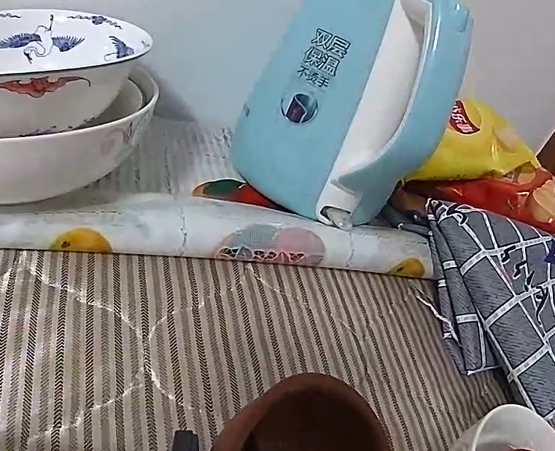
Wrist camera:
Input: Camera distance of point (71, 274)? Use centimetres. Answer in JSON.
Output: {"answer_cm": 24.4}
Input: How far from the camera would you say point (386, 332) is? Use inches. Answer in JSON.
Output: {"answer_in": 12.3}
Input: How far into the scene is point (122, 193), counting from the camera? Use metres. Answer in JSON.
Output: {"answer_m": 0.300}
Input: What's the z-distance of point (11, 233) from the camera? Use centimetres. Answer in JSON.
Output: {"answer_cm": 23.1}
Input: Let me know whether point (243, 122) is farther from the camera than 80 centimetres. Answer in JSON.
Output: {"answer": false}
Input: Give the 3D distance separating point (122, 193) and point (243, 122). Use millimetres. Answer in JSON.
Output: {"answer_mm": 119}
